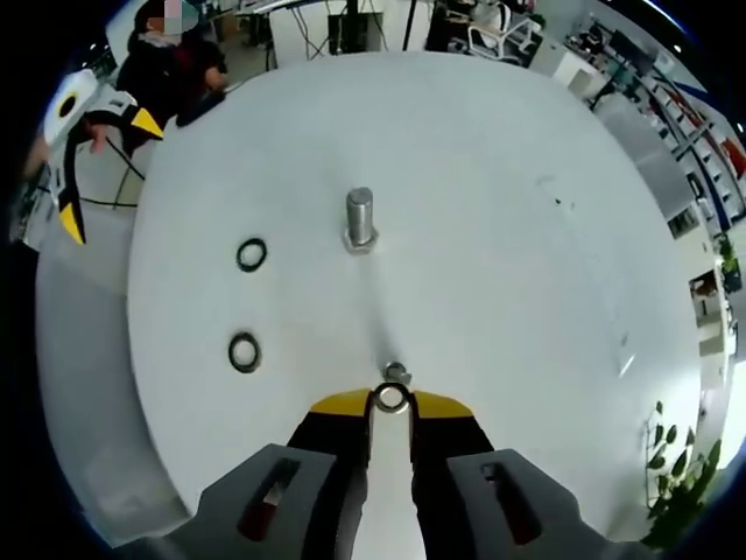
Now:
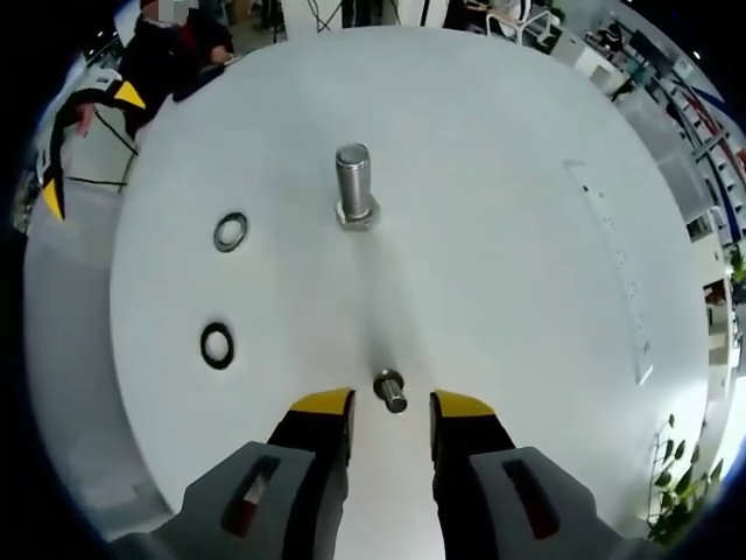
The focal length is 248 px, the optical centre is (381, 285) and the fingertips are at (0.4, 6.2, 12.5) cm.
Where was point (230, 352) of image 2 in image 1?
[257, 358]
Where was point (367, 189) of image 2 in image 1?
[370, 221]
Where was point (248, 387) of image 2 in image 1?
[274, 388]
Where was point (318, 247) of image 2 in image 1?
[328, 268]
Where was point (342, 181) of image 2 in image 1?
[350, 216]
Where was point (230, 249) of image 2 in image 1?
[251, 269]
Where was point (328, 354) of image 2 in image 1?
[343, 358]
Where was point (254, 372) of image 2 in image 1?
[279, 376]
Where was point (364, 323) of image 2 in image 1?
[371, 332]
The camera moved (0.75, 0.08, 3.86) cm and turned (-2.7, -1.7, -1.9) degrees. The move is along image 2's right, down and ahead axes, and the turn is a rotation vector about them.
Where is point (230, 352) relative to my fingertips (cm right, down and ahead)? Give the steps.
Match in image 1: (257, 358)
Lens distortion: too large to triangulate
Depth ≈ 15.2 cm
Right of the camera ≈ -11.0 cm
Down from the camera ≈ 4.9 cm
Offset = (right, down, depth) - fingertips = (-11.0, 4.9, 15.2) - (0.4, 6.2, 12.5) = (-11.4, -1.3, 2.7) cm
Between the fingers? no
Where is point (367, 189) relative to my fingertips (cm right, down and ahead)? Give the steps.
Match in image 1: (370, 221)
Lens distortion: too large to triangulate
Depth ≈ 14.1 cm
Right of the camera ≈ -0.8 cm
Down from the camera ≈ -5.7 cm
Offset = (right, down, depth) - fingertips = (-0.8, -5.7, 14.1) - (0.4, 6.2, 12.5) = (-1.2, -11.9, 1.6) cm
Between the fingers? no
